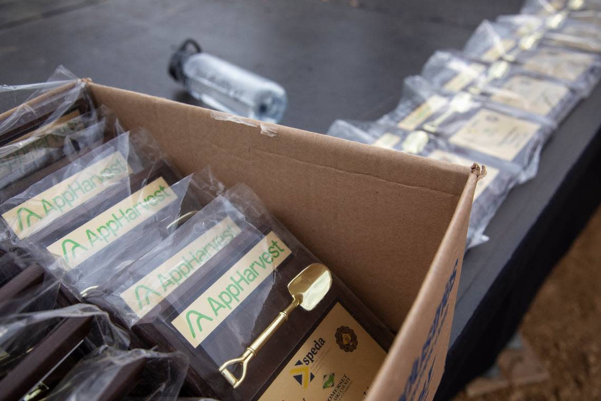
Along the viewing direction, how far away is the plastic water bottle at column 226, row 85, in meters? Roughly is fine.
1.01 m
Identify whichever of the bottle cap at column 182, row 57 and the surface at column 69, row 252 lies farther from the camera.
The bottle cap at column 182, row 57
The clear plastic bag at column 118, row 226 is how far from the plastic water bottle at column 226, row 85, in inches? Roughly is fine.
17 in
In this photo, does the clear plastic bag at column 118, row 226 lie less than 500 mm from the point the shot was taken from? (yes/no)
No
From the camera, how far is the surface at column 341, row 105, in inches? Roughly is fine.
41 in
